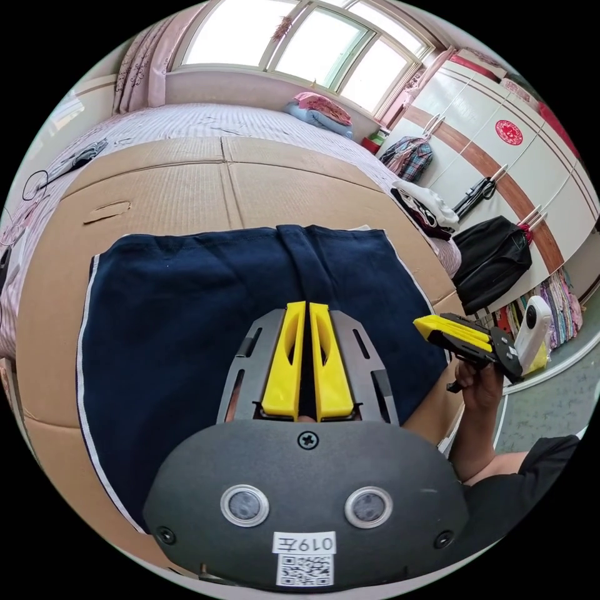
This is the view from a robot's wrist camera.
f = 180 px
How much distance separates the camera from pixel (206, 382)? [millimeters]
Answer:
roughly 205 mm
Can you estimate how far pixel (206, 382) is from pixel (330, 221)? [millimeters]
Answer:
roughly 528 mm
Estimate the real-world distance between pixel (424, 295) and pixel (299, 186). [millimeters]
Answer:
roughly 575 mm
